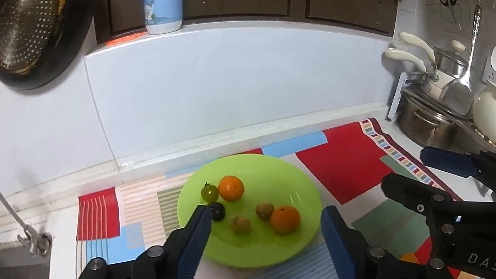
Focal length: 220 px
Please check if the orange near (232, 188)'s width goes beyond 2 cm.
yes
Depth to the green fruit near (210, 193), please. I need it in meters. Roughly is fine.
0.32 m
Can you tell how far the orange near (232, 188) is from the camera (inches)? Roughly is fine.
13 in
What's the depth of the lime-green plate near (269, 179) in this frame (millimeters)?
374 mm
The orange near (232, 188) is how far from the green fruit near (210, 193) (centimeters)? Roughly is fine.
3 cm
